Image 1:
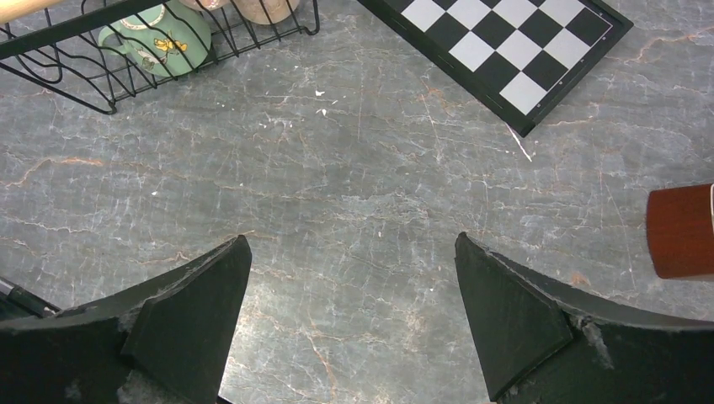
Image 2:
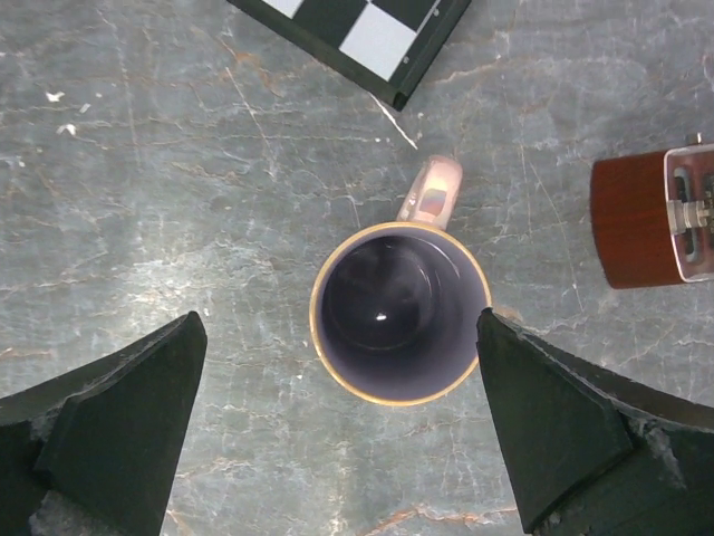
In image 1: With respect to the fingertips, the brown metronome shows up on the right side of the frame.
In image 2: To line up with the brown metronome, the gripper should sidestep right.
